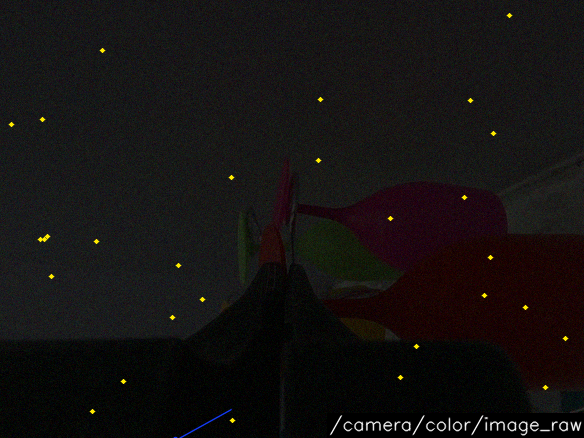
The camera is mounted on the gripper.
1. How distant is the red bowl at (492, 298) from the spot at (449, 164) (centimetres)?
31.7 cm.
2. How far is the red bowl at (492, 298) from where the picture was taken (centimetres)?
16.3 cm.
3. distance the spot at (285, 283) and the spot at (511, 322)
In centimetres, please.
10.6 cm.
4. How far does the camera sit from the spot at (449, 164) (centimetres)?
44.7 cm.
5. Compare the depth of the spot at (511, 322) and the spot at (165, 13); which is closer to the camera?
The spot at (511, 322).
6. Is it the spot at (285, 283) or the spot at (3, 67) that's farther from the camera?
The spot at (3, 67).
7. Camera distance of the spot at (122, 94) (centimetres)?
32.3 cm.
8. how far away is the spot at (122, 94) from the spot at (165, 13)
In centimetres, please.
9.3 cm.
